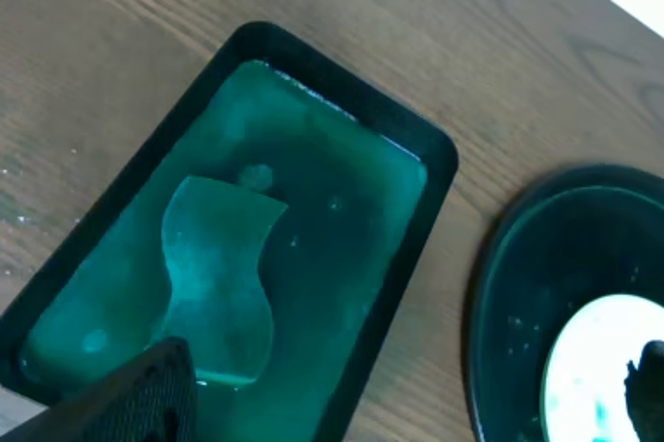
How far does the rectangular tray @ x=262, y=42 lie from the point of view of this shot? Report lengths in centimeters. 41.5 centimeters from the camera.
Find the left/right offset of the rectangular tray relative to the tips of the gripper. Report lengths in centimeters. 11.2 centimeters left to line up with the rectangular tray.
